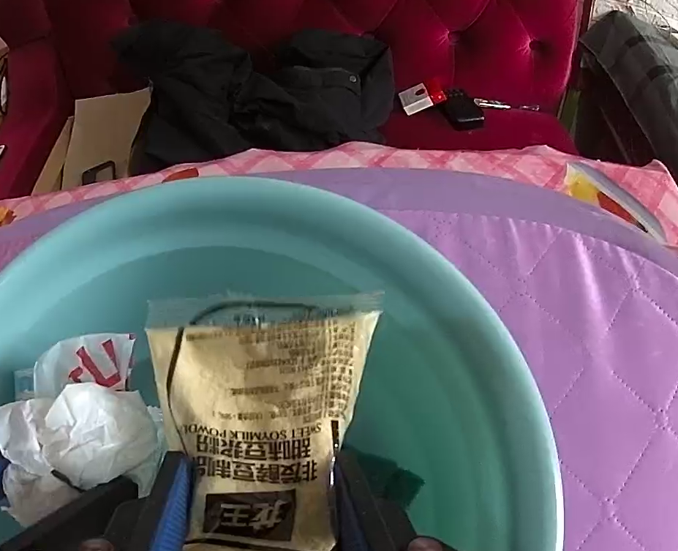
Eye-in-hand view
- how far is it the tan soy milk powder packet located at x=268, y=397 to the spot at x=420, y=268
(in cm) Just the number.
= 7.0
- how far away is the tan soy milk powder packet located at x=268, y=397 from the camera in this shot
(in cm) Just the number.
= 12.2
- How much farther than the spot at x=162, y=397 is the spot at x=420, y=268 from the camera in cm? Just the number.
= 3.4
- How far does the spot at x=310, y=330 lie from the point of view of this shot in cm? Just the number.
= 13.1
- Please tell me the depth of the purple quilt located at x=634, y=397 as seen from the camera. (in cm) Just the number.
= 20.9
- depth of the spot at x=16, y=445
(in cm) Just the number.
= 10.7
